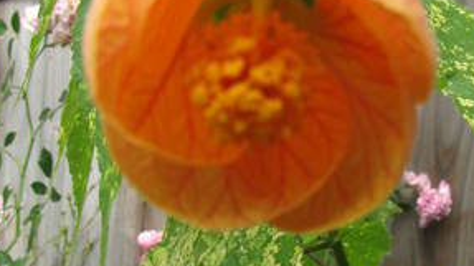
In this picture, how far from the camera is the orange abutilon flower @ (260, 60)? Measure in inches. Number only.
9.1
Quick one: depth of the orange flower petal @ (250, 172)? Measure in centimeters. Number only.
23.4
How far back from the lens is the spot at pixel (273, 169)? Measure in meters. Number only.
0.232
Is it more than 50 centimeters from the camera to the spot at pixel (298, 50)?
No
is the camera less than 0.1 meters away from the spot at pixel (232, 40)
No
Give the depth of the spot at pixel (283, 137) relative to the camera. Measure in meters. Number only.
0.233
